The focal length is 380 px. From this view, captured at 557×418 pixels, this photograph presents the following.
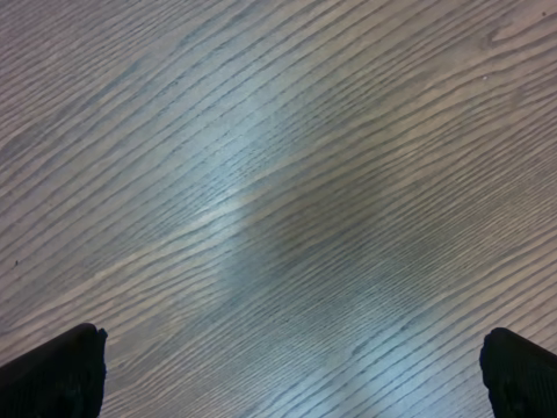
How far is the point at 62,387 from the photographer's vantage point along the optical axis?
0.268 feet

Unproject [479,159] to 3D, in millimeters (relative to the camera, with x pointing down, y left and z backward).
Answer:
(-40, -163, -293)

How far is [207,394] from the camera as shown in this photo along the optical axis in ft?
1.05

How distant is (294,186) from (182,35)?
13.9 cm

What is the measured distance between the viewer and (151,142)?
0.29 meters

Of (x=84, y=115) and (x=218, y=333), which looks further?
(x=218, y=333)

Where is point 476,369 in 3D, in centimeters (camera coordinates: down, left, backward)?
(14.0, -17.3, -31.6)

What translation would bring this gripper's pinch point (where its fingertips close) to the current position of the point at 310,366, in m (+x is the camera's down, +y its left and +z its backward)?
(0.098, -0.021, -0.221)

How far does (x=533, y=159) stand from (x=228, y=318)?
281 mm

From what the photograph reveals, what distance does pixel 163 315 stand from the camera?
0.31 m

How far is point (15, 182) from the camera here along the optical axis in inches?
11.70

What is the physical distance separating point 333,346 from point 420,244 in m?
0.11

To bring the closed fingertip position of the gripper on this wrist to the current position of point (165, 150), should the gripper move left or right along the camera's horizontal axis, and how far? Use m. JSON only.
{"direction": "left", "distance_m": 0.092}

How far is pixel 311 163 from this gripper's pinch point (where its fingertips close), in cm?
21.2

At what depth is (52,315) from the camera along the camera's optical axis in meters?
0.31

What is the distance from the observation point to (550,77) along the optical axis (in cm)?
28.4

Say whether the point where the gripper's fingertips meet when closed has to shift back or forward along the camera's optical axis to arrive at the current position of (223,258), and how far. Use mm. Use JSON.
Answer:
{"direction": "forward", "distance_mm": 209}

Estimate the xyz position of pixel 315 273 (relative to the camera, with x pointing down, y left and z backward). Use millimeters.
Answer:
(52, -30, -305)

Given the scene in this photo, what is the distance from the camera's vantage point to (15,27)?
0.927 ft

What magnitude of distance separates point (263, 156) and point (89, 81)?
0.14 metres

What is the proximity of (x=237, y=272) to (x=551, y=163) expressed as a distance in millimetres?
272

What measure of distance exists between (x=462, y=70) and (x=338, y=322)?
0.23 metres

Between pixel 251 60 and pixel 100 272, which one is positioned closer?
pixel 251 60

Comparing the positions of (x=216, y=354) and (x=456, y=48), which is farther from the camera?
(x=216, y=354)

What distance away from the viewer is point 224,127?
291mm
